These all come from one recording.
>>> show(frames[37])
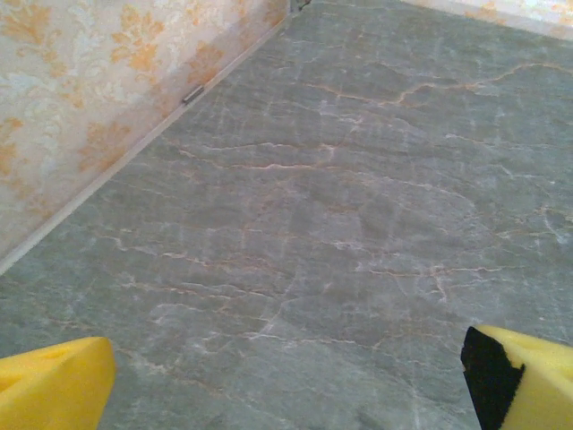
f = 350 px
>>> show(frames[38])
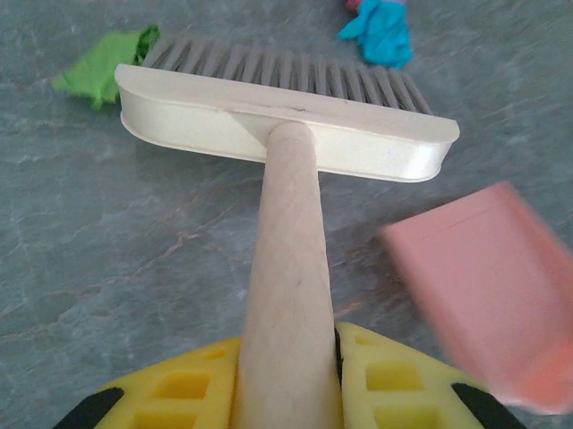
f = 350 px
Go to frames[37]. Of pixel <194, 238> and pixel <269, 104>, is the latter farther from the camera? yes
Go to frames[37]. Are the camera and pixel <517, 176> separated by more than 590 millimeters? no
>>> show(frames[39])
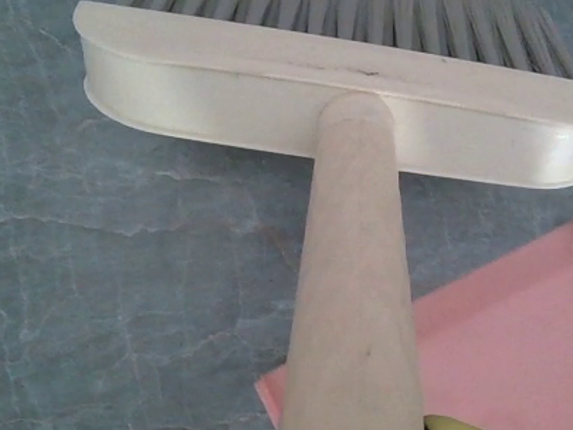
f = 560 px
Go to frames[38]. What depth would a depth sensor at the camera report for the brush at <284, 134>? Somewhere near 138 millimeters.
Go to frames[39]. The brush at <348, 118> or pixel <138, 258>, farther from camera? That would be pixel <138, 258>.
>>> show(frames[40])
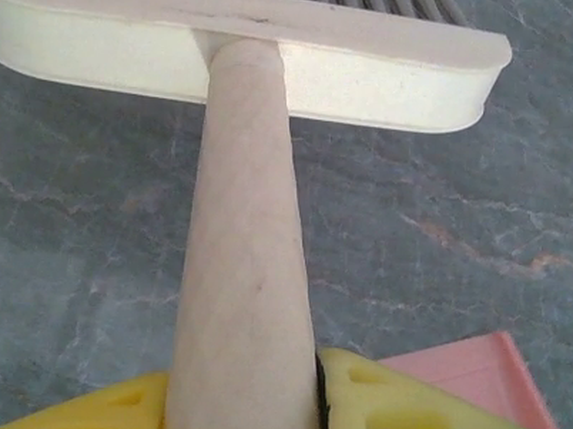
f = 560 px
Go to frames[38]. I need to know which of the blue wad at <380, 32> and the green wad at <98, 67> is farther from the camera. The blue wad is further.
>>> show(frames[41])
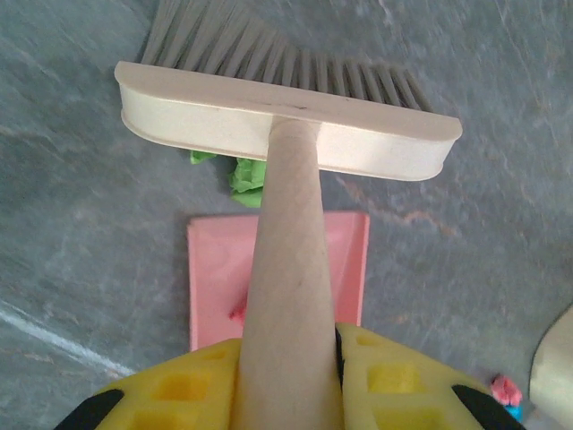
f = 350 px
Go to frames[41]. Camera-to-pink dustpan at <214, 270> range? 234 millimeters.
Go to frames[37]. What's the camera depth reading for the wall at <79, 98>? About 273 millimeters.
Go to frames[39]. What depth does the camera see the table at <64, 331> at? Close to 218 millimeters.
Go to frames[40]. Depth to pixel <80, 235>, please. Pixel <80, 235> sits about 234 millimeters away.
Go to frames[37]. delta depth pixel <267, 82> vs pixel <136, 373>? Roughly 132 millimeters.
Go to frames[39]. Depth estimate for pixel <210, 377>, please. Maybe 217 millimeters.
